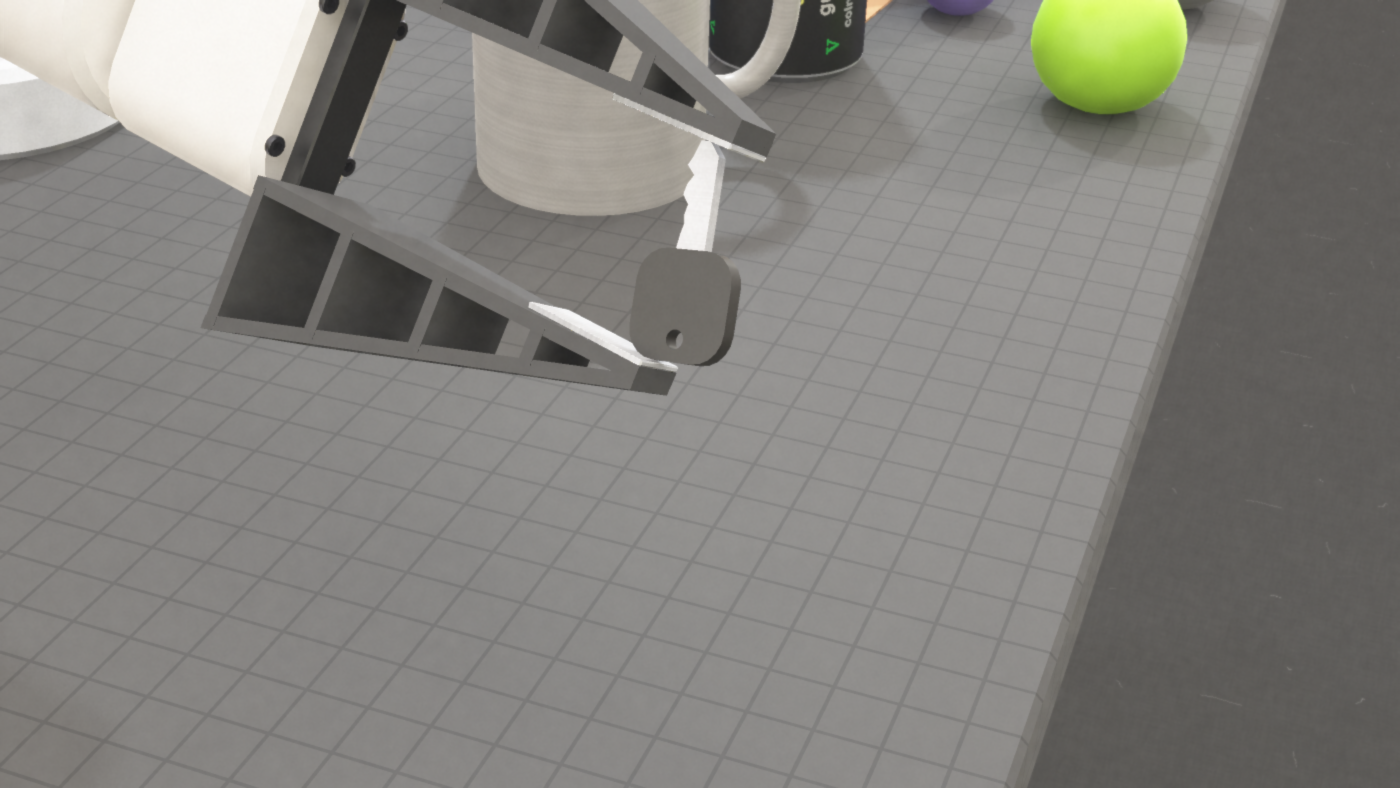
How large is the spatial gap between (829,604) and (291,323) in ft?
0.505

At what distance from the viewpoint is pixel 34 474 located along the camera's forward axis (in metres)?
0.520

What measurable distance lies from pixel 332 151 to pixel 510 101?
23.3cm

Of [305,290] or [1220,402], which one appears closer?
[305,290]

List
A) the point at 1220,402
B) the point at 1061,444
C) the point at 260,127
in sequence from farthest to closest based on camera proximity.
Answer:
1. the point at 1220,402
2. the point at 1061,444
3. the point at 260,127

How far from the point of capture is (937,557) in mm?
500

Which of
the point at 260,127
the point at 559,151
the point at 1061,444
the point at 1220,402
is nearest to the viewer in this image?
the point at 260,127

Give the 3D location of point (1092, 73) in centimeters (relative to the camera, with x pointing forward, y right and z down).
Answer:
(72.7, 15.3, -12.5)

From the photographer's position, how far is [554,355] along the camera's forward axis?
0.383 meters

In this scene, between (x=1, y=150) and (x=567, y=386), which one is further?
(x=1, y=150)

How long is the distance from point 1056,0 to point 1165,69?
50mm

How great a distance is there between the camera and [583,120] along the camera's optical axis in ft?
2.121

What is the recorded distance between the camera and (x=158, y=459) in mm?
528

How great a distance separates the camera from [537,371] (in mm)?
377

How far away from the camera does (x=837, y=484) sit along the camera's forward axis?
1.730 feet

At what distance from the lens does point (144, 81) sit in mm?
438

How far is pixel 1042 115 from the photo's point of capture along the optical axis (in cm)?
75.4

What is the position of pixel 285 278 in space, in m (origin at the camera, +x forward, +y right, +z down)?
(0.426, -0.095, -0.026)

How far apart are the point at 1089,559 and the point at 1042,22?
306mm

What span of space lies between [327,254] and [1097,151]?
0.384m

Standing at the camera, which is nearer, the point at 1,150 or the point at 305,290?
the point at 305,290

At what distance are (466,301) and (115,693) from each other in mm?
137

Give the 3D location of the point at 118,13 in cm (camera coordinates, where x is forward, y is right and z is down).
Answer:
(44.3, -13.8, -9.0)
